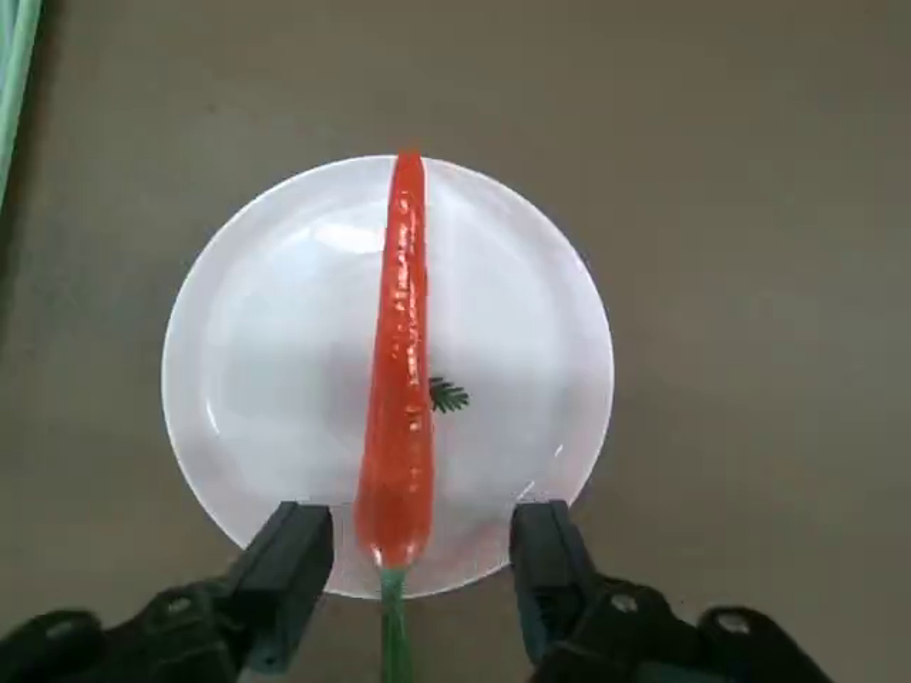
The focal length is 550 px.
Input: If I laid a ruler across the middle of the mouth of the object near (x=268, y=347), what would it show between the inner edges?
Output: Around 16.5 cm.
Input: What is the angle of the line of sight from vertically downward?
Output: Around 8 degrees.
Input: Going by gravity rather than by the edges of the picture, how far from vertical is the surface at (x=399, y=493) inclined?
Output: Around 88 degrees.
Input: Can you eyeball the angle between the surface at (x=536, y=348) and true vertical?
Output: Around 81 degrees.
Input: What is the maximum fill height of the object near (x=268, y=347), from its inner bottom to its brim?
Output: Around 1.3 cm.
